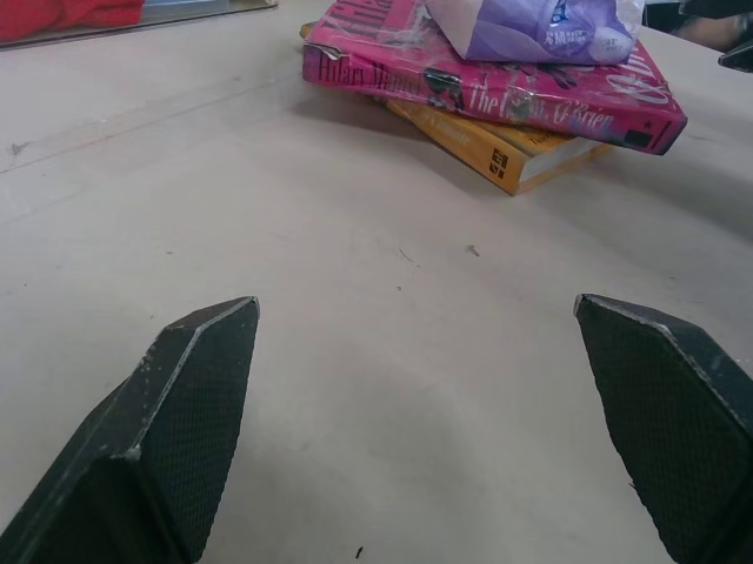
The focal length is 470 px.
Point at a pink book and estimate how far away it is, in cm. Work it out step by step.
Location: (530, 99)
Endpoints: (312, 29), (678, 104)
Size in pixels = √((678 - 312)² + (104 - 29)²) = 374 px
True size ≈ 23.7 cm
Distance = focal length × true size / size in pixels = 470 × 23.7 / 374 = 29.8 cm
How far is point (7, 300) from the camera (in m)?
0.179
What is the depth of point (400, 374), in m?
0.176
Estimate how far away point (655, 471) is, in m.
0.072
